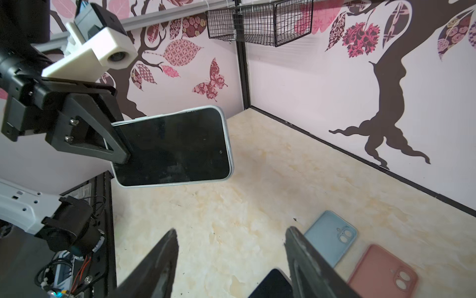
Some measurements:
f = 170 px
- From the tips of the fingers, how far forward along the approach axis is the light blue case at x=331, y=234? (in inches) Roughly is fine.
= 8
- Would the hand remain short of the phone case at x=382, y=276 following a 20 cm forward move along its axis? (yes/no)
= No
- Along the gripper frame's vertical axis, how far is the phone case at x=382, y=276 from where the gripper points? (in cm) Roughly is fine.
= down: 26
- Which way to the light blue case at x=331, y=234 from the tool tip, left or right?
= right
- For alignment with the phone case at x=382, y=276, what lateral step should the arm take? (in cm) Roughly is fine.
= right: 28
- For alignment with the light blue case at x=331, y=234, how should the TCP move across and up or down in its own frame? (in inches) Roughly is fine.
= right: 9 and down: 10
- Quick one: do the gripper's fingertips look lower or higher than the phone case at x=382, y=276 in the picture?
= Higher
